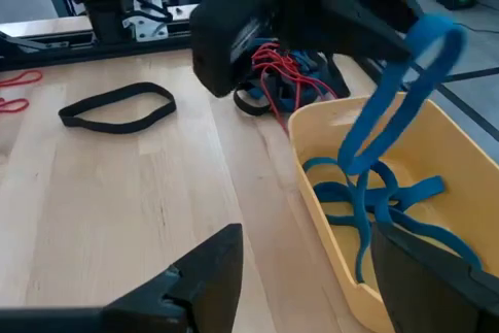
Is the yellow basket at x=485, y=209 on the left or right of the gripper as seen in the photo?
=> right
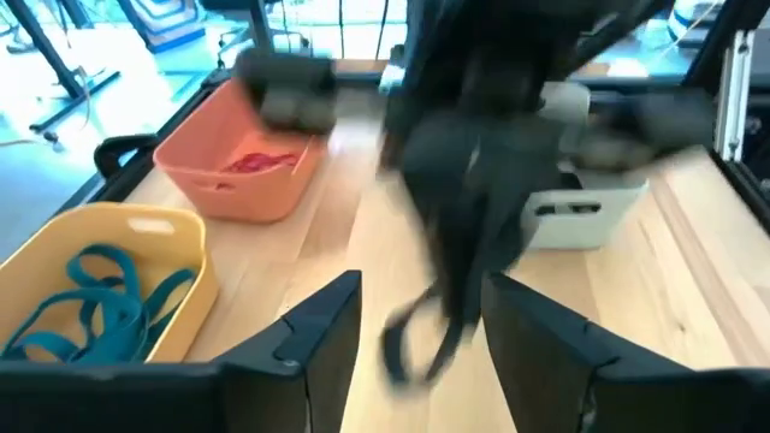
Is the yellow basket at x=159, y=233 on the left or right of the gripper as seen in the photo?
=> left
